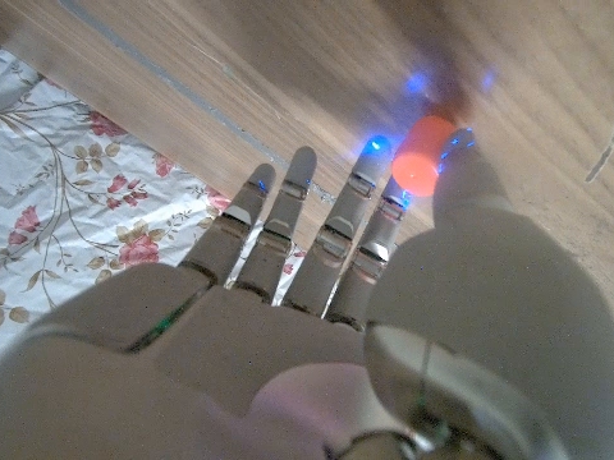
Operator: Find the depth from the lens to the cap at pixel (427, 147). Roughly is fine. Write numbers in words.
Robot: one hundred twenty-five millimetres
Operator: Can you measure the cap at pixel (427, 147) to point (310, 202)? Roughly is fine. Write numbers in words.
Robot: two hundred twelve millimetres
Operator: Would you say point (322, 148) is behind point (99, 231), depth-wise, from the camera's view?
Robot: no
